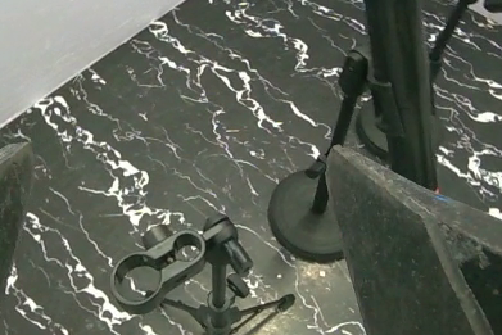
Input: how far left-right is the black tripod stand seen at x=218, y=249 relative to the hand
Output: 0.021 meters to the right.
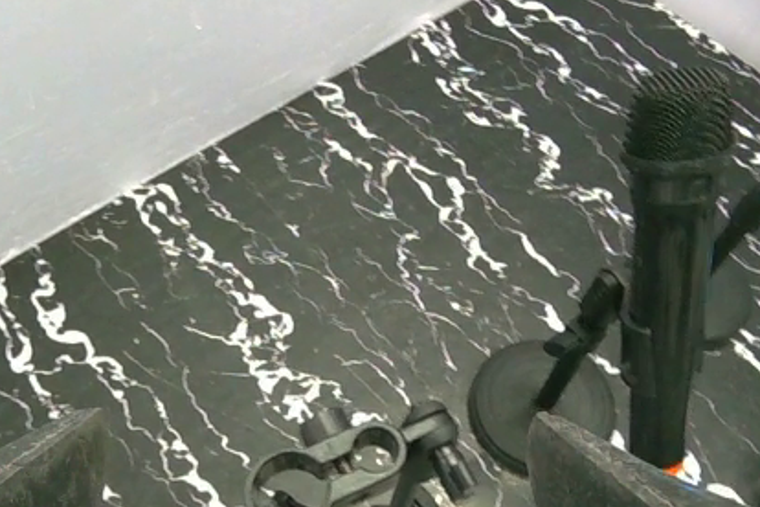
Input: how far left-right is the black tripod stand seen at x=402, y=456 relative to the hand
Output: 0.027 meters to the right.
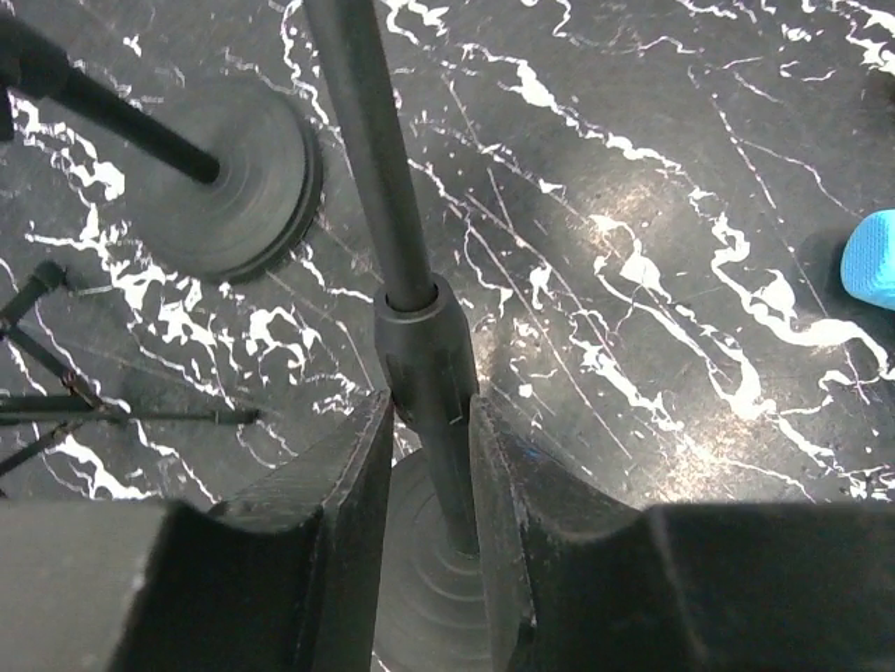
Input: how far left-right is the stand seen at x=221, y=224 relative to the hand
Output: 0.113 meters to the left.
